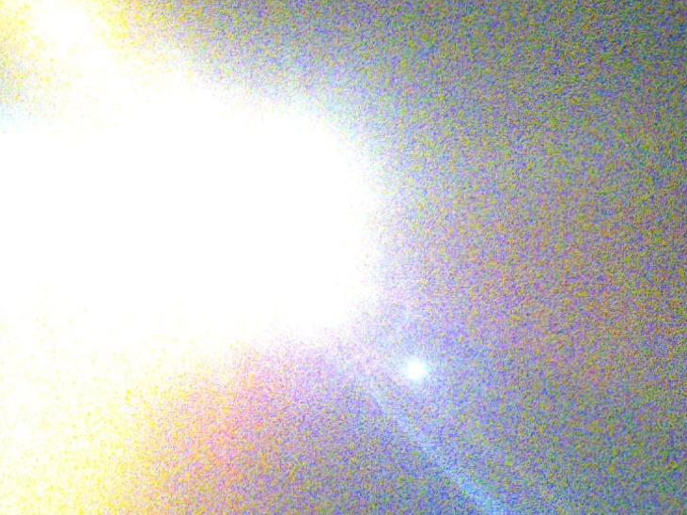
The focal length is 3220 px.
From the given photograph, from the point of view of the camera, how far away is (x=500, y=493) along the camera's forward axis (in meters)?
18.5

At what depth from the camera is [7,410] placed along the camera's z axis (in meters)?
25.9

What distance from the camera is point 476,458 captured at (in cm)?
2106

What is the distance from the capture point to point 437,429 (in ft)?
79.0

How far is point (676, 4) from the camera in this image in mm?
23535

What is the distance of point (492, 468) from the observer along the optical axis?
19958mm

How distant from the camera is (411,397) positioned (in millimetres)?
28216

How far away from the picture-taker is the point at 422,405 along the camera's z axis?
88.7 ft
